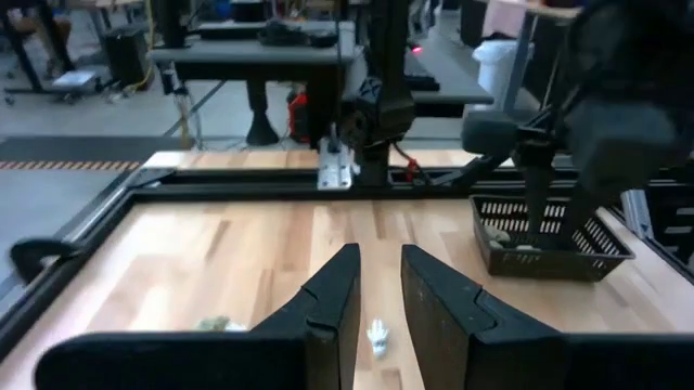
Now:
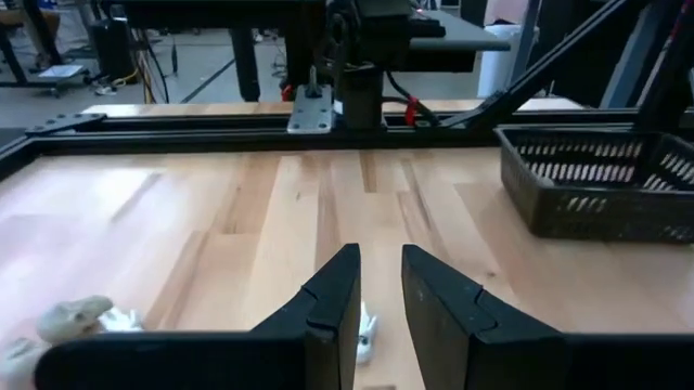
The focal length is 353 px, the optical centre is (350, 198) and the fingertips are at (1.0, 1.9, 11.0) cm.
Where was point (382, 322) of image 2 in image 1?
[392, 334]
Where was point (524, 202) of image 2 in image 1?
[484, 251]
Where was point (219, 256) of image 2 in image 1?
[284, 289]
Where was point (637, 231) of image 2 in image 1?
[558, 273]
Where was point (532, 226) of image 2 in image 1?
[489, 268]
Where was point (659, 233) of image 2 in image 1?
[573, 275]
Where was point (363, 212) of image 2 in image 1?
[377, 256]
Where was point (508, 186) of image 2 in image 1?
[476, 236]
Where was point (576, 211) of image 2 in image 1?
[517, 260]
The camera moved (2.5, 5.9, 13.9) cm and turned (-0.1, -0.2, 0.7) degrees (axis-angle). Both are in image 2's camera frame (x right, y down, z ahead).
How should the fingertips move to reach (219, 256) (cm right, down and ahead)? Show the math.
In image 1: (284, 289)
Lens distortion: small
Without the rotation = (284, 289) rotated by (0.1, 0.2, -0.7) degrees = (286, 289)
Parallax in x = 286 - 219 = 67 px
Pixels from centre = 286 - 350 = -64 px
Depth = (focal length × move right - pixels from centre × move ahead) / parallax = (353 × 2.5 - (-64) × 13.9) / 67 = (882.5 - (-889.6)) / 67 = 1772.1 / 67 = 26.4 cm
Right of the camera = (x - centre x) × depth / focal length = (219 - 350) × 26.4 / 353 = -9.8 cm
Down from the camera = (y - centre y) × depth / focal length = (256 - 198) × 26.4 / 353 = 4.3 cm
From the fingertips = (right, down, depth) - fingertips = (-9.8, 4.3, 26.4) - (1.0, 1.9, 11.0) = (-10.8, 2.4, 15.4) cm
Would closing now pinch that exact spot? no
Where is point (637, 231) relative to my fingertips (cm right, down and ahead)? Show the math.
In image 1: (558, 273)
Lens distortion: small
Without the rotation = (558, 273) rotated by (0.1, 0.2, -0.7) degrees = (560, 270)
Parallax in x = 560 - 637 = -77 px
Pixels from centre = 560 - 350 = 210 px
Depth = (focal length × move right - pixels from centre × move ahead) / parallax = (353 × 2.5 - 210 × 13.9) / (-77) = (882.5 - 2919) / (-77) = -2036.5 / (-77) = 26.4 cm
Right of the camera ≈ 21.8 cm
Down from the camera ≈ 2.5 cm
From the fingertips = (right, down, depth) - fingertips = (21.8, 2.5, 26.4) - (1.0, 1.9, 11.0) = (20.8, 0.6, 15.4) cm
Would closing now pinch that exact spot? no
